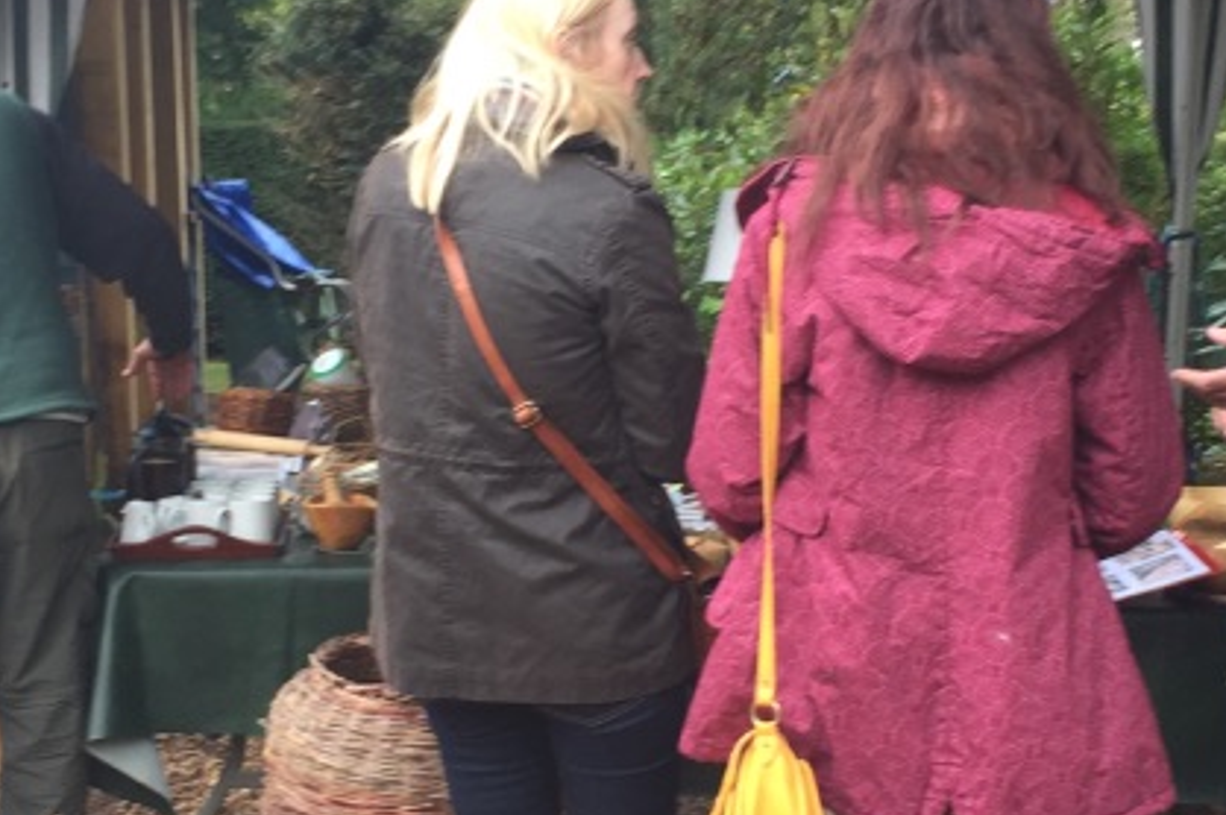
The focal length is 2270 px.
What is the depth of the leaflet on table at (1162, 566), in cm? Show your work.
Opposite edges: (1103, 583), (1199, 550)
Real size ≈ 16.6 cm
Apparent size = √((1199 - 1103)² + (583 - 550)²) = 102 px
Distance = focal length × real size / apparent size = 2270 × 16.6 / 102 = 369.4 cm
